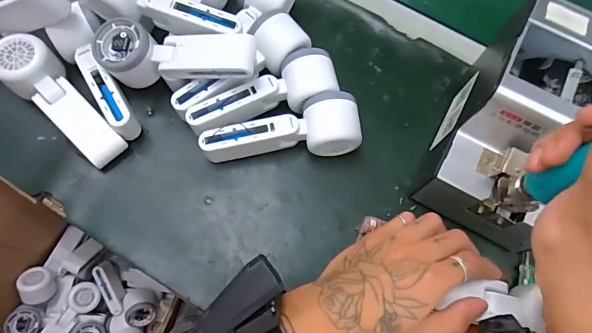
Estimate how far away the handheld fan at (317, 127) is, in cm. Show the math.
Endpoints: (208, 160), (358, 110)
Real size: about 16.9 cm
Size in the image = sqrt((358 - 208)^2 + (160 - 110)^2) = 158 px
Focal length: about 390 px
Distance = focal length * real size / size in the image = 390 * 16.9 / 158 = 41.7 cm
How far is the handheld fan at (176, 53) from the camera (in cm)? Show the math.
Endpoints: (90, 46), (255, 68)
Real size: about 17.4 cm
Size in the image = sqrt((255 - 90)^2 + (68 - 46)^2) = 166 px
Distance = focal length * real size / size in the image = 390 * 17.4 / 166 = 40.9 cm
